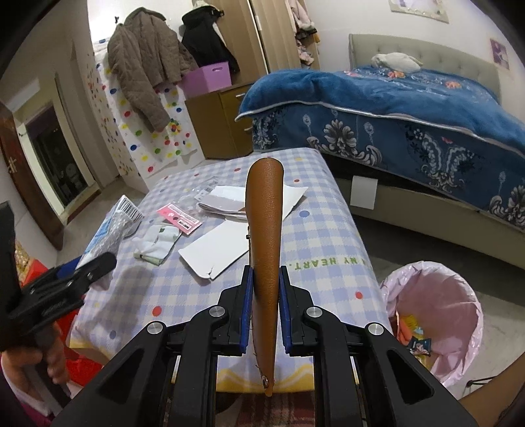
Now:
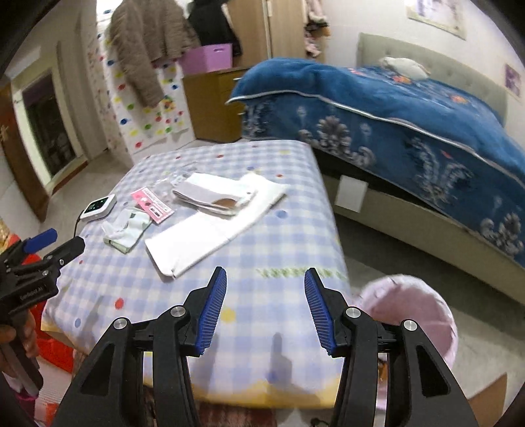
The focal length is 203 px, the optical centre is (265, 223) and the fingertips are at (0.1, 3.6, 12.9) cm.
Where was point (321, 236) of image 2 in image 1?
[343, 229]
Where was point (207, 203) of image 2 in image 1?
[234, 211]
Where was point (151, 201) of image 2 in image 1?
[178, 215]
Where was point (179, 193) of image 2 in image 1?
[206, 205]
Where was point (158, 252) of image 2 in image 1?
[193, 259]
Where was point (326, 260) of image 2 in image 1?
[351, 249]
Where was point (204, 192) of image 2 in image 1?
[229, 202]
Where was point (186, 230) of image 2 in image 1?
[217, 237]
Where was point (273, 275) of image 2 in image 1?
[304, 267]
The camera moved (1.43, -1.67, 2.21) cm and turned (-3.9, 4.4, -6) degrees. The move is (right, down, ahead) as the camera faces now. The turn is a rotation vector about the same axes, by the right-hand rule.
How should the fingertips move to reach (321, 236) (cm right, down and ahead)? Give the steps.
In image 1: (343, 229)
Lens distortion: small
With the camera's turn undone = (343, 229) rotated by (3.9, -4.4, 6) degrees = (325, 222)
Shift in y = 222 - 236 = -14 px
Pixels from centre = 222 - 223 = -1 px
Depth = (focal length · move down - pixels from centre · move ahead) / shift = (203 · (-1.67) - (-1) · 2.21) / (-14) = (-339.01 - (-2.21)) / (-14) = -336.8 / (-14) = 24.1 cm
Right of the camera ≈ 6.9 cm
Down from the camera ≈ 1.7 cm
Offset = (right, down, depth) - fingertips = (6.9, 1.7, 24.1) - (0.1, 3.6, 12.9) = (6.8, -1.9, 11.2) cm
Would the fingertips close on that exact spot? no
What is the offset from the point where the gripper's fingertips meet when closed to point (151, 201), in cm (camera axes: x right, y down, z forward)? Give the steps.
In image 1: (178, 215)
Lens distortion: too large to triangulate
Depth ≈ 29.7 cm
Right of the camera ≈ -18.8 cm
Down from the camera ≈ -3.6 cm
Offset = (right, down, depth) - fingertips = (-18.8, -3.6, 29.7) - (0.1, 3.6, 12.9) = (-18.9, -7.2, 16.8) cm
Would the fingertips close on that exact spot? no
